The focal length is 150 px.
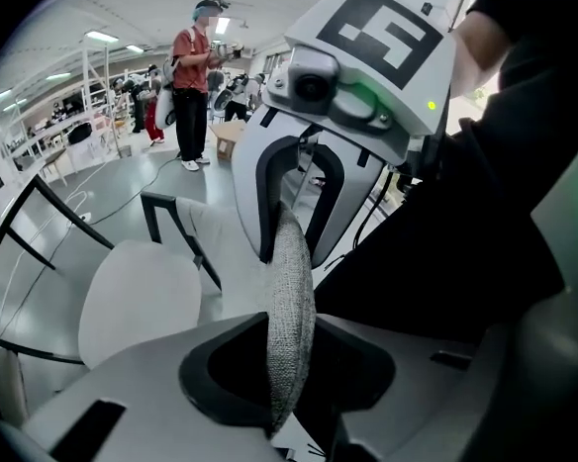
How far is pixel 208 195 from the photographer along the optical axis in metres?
1.282

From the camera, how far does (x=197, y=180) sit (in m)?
1.387

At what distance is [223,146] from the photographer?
1.698 metres

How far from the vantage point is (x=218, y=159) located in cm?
175.8

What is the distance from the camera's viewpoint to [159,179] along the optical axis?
4.077 feet

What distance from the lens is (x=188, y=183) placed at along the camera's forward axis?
131.9 centimetres

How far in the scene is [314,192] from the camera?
1.833 metres

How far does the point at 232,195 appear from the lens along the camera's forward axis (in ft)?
4.501
